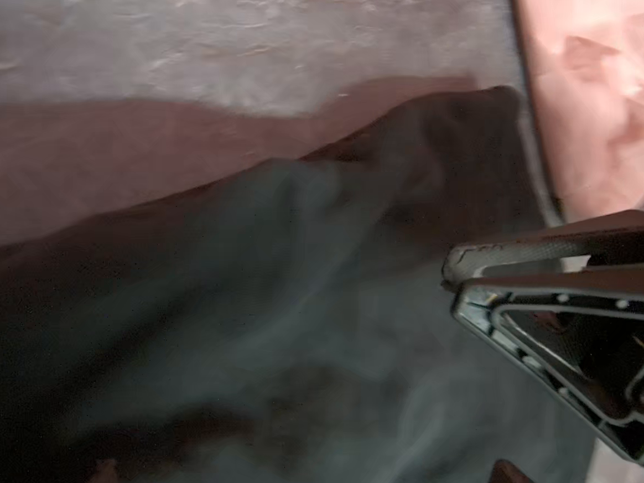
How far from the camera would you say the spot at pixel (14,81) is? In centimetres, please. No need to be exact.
15 centimetres
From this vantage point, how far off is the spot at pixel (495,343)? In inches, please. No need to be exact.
6 inches
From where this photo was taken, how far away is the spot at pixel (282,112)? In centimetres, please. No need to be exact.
22 centimetres
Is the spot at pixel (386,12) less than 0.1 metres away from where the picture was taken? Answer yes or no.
no
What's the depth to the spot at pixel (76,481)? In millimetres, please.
105 millimetres
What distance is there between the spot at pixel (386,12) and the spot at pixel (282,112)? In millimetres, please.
121 millimetres
